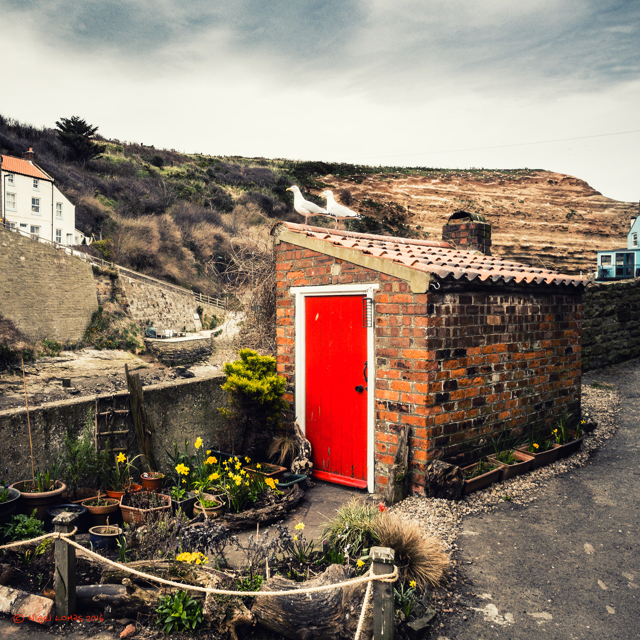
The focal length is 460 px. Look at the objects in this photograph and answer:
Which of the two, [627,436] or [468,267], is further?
[627,436]

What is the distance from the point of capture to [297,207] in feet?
22.6

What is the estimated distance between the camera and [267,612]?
305cm

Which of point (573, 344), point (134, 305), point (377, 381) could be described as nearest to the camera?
point (377, 381)

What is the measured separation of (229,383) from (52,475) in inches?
85.2

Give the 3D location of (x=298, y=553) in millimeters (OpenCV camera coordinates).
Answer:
(-178, 1920, 3764)

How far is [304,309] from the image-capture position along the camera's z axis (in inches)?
255

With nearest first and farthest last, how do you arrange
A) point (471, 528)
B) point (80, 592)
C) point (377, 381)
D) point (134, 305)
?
point (80, 592) → point (471, 528) → point (377, 381) → point (134, 305)

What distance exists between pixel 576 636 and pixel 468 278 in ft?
11.2

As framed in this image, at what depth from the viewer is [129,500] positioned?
474cm

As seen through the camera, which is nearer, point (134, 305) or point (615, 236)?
point (134, 305)

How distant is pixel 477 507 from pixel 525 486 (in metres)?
1.01

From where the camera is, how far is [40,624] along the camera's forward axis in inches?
128

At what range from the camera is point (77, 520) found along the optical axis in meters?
4.23

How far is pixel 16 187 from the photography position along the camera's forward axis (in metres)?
31.1

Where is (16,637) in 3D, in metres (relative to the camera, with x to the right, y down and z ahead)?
(-2.07, 2.16, 3.13)

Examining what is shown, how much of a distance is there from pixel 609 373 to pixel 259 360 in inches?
412

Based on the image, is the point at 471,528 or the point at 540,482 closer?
the point at 471,528

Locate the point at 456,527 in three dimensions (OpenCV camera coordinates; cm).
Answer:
(135, 205, 452)

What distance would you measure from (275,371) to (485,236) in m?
4.91

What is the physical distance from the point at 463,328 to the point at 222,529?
3.44m

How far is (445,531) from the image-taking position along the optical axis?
14.5 ft

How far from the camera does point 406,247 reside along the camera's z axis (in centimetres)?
685
